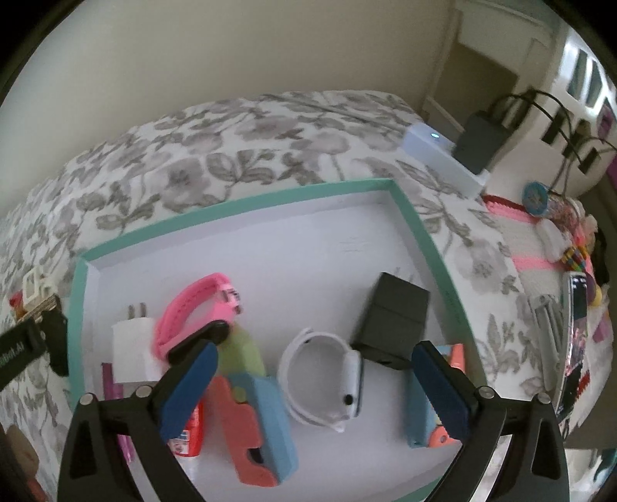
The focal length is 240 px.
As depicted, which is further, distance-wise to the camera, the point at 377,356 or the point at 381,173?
the point at 381,173

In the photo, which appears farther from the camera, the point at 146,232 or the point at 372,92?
the point at 372,92

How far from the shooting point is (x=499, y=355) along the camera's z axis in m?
0.15

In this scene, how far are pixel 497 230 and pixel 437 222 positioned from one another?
3.71 inches

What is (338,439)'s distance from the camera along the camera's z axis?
12.5cm

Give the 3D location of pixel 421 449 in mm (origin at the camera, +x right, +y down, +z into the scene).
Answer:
(77, 125, 120)

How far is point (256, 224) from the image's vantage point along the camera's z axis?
7.34 inches

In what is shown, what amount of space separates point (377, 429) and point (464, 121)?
1.554 ft

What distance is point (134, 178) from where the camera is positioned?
20.7 centimetres

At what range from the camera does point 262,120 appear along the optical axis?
26.2 centimetres

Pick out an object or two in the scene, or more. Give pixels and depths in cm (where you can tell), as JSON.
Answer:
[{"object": "black adapter", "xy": [393, 317], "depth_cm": 13.2}, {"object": "teal-rimmed tray", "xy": [424, 235], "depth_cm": 16.5}, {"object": "white charger", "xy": [130, 348], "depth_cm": 11.3}, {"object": "pink band", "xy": [192, 308]}, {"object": "white watch", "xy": [319, 379], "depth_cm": 14.2}, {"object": "blue light", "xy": [435, 136], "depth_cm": 22.9}]

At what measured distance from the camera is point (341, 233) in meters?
0.19

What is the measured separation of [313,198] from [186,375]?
0.15 metres

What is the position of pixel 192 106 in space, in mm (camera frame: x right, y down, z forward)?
(-203, -280, 290)

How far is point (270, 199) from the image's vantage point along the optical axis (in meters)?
0.17

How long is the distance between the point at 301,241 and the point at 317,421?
12.8 cm

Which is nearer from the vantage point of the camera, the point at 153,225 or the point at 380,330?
the point at 380,330

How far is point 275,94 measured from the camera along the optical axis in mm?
303
